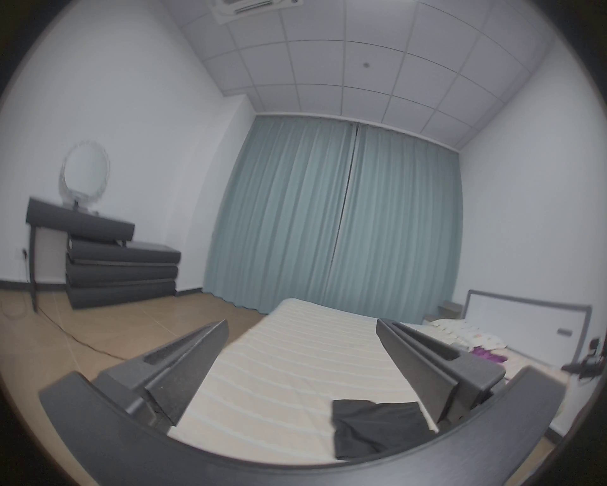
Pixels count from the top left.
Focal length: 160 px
The distance from the camera to point (223, 273) comes out to 6.7 ft.
From where the picture was taken, point (273, 191) is about 6.8 ft away.
Point (387, 125) and point (273, 191) sit about 6.3 ft from each other.
Measured from the camera, point (387, 125) is 6.2 ft away.
The range from the camera to point (367, 301) is 5.8 ft.
Relative to the camera, point (232, 126) sits at a depth of 6.2 ft.
